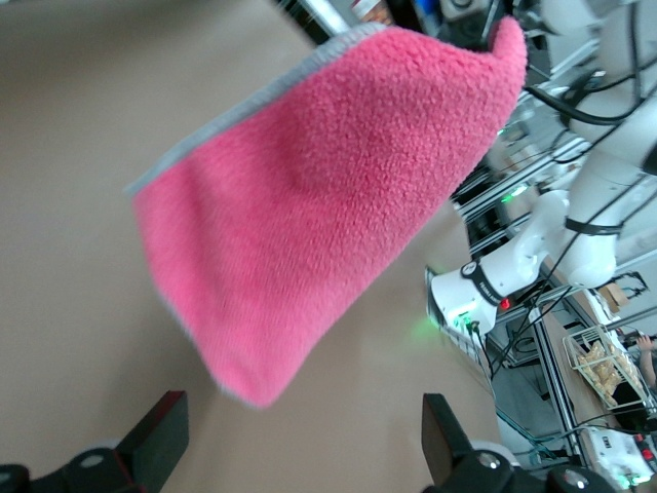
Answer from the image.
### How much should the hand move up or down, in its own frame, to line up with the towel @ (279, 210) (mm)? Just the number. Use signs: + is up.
79

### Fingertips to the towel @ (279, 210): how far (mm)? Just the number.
97

